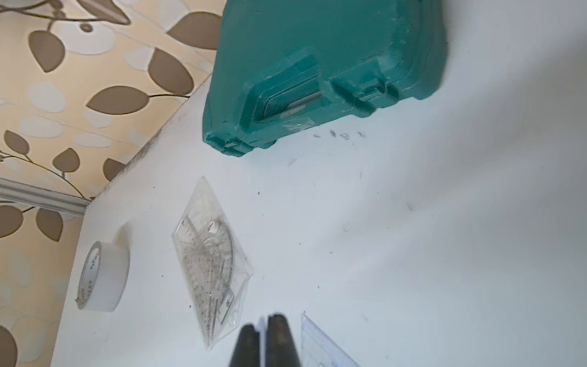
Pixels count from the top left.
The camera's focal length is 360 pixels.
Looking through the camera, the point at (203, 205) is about 17.5 inches away.
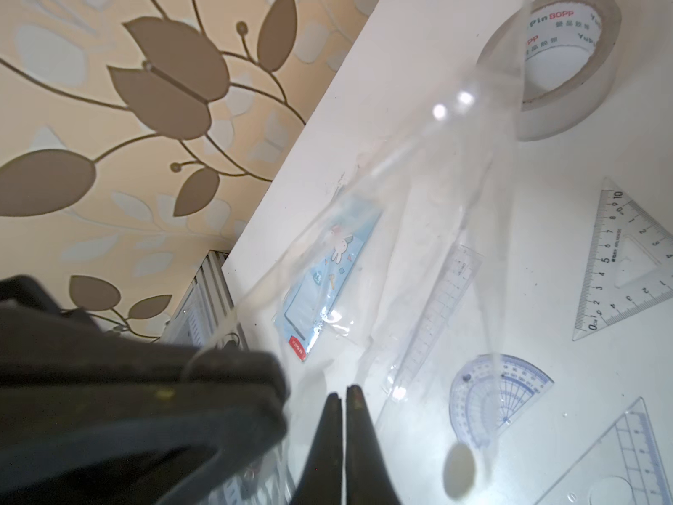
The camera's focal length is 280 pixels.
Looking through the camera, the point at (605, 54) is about 7.5 inches away.
